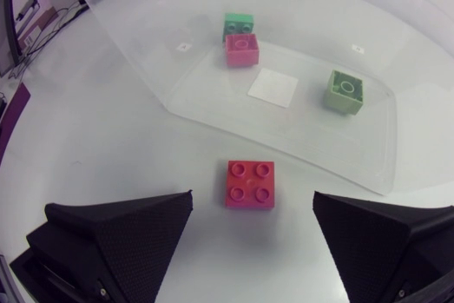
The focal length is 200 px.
Prompt: A tight bounding box around the red duplo brick @ (x=250, y=174) must grow to also include the green brick @ (x=345, y=89). Which side edge has to be pushed outward, the right or left one?
Response: right

Prompt: For the shortest reach from an image edge to the green brick @ (x=345, y=89), should the arm enter from the left or right edge?
Response: right

